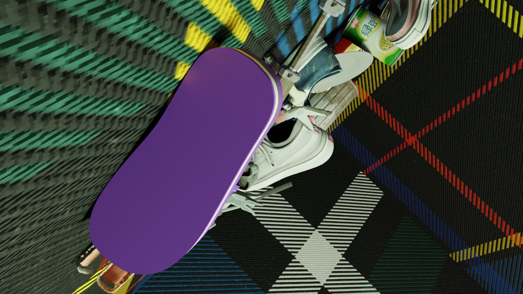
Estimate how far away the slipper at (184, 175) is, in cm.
38.6
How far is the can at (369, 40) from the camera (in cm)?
73.3
